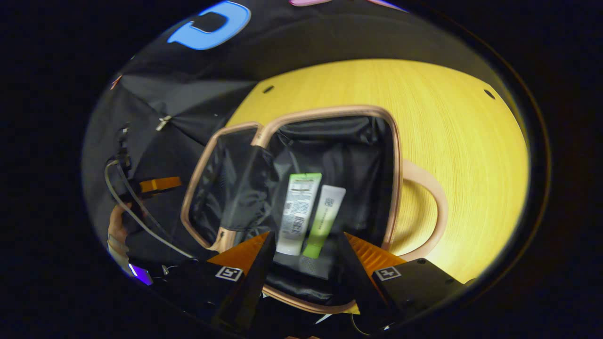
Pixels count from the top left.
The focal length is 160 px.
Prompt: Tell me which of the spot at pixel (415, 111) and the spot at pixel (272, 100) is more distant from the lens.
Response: The spot at pixel (272, 100)

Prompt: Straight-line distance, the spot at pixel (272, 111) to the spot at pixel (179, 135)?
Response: 437 millimeters

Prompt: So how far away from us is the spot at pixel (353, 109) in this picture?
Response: 209 millimeters

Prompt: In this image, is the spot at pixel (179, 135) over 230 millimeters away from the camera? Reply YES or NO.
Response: YES

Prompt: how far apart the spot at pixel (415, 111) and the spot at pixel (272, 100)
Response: 474 millimeters

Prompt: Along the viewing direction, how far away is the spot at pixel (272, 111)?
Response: 467 millimeters

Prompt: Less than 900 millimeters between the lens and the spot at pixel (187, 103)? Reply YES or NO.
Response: YES

